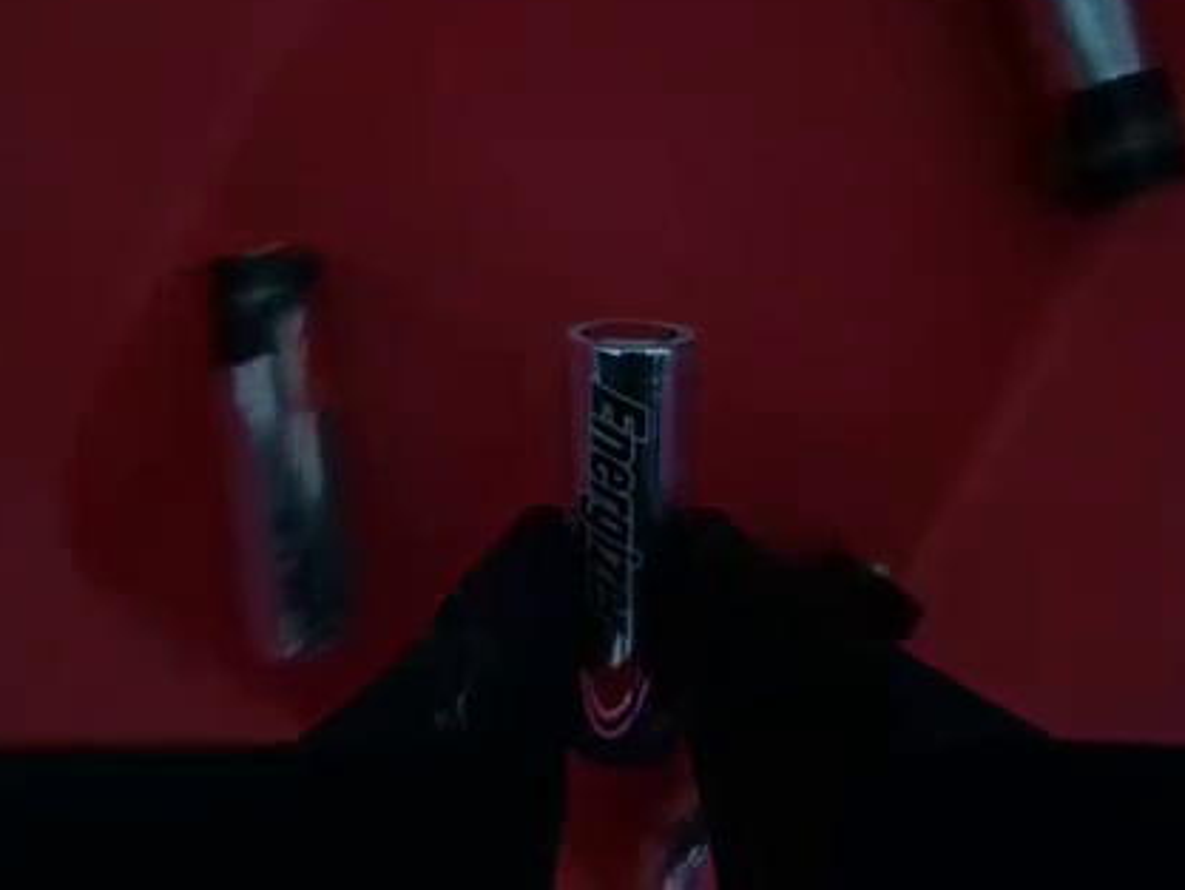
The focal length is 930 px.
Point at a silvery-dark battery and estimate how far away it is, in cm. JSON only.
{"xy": [262, 382], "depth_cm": 11.7}
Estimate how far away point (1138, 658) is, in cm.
12.7
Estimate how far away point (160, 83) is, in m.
0.124
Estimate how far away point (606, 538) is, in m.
0.098
